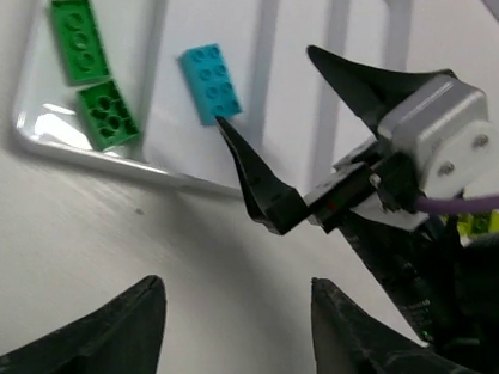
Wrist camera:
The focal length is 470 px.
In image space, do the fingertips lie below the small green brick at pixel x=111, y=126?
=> Yes.
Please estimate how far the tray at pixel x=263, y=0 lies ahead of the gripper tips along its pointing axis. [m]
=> 0.385 meters ahead.
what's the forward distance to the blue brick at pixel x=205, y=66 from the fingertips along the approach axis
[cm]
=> 28.6 centimeters along the approach axis.
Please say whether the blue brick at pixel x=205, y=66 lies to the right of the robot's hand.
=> No
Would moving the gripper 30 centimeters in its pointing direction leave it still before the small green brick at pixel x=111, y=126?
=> No
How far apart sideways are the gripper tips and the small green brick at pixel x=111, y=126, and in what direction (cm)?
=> Around 11.0 centimeters to the left.
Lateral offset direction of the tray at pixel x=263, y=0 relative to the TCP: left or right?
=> I'd say right.
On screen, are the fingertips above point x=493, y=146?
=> No.
